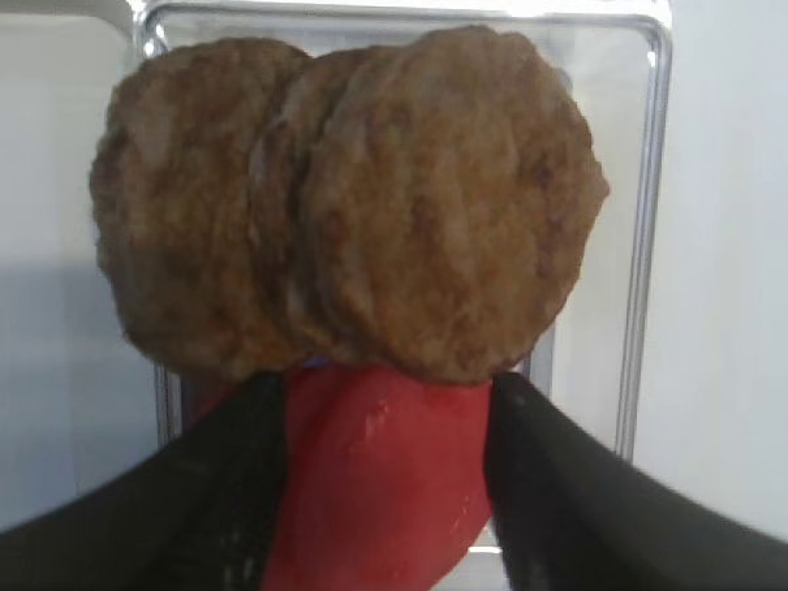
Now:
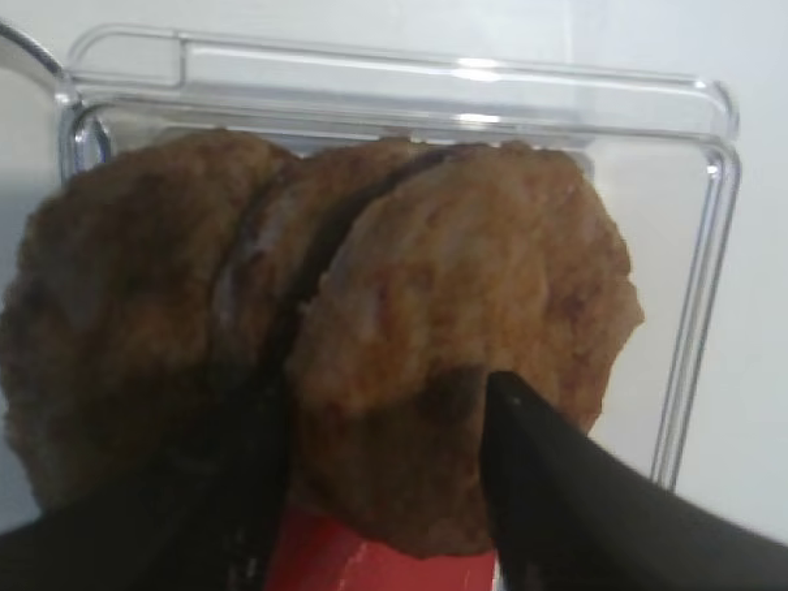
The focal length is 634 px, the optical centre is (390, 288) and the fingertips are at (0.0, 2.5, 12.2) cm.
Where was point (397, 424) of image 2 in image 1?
[390, 244]
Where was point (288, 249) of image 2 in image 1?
[305, 120]
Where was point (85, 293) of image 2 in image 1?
[154, 140]
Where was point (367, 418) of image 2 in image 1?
[363, 227]
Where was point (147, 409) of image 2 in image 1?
[203, 246]
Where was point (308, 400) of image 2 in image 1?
[316, 211]
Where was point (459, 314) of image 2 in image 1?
[437, 158]
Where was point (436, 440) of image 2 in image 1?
[424, 265]
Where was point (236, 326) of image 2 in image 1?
[267, 183]
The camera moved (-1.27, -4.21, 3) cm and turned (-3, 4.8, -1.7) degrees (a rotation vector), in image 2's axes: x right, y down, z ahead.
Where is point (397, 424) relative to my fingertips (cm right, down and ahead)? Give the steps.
Same point in image 1: (390, 244)
Lens distortion: small
Without the rotation = (390, 244) rotated by (3, -4.8, 1.7) degrees = (338, 209)
Disparity in y = 209 - 424 = -215 px
Pixels from centre = 209 - 288 = -79 px
Depth = (focal length · move down - pixels from centre · move ahead) / disparity = (634 · (-4.21) - (-79) · 3) / (-215) = (-2669.14 - (-237)) / (-215) = -2432.14 / (-215) = 11.3 cm
Right of the camera = (x - centre x) · depth / focal length = (397 - 390) · 11.3 / 634 = 0.1 cm
Down from the camera = (y - centre y) · depth / focal length = (424 - 288) · 11.3 / 634 = 2.4 cm
From the fingertips = (right, down, depth) - fingertips = (0.1, 2.4, 11.3) - (0.0, 2.5, 12.2) = (0.1, -0.1, -0.9) cm
Is that point where the fingertips would close? yes
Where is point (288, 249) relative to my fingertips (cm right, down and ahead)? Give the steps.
Same point in image 1: (305, 120)
Lens distortion: small
Without the rotation = (305, 120) rotated by (3, -4.8, 1.7) degrees = (254, 78)
Disparity in y = 78 - 249 = -171 px
Pixels from centre = 78 - 288 = -210 px
Depth = (focal length · move down - pixels from centre · move ahead) / disparity = (634 · (-4.21) - (-210) · 3) / (-171) = (-2669.14 - (-630)) / (-171) = -2039.14 / (-171) = 11.9 cm
Right of the camera = (x - centre x) · depth / focal length = (288 - 390) · 11.9 / 634 = -1.9 cm
Down from the camera = (y - centre y) · depth / focal length = (249 - 288) · 11.9 / 634 = -0.7 cm
From the fingertips = (right, down, depth) - fingertips = (-1.9, -0.7, 11.9) - (0.0, 2.5, 12.2) = (-1.9, -3.2, -0.3) cm
Is that point where the fingertips would close? no
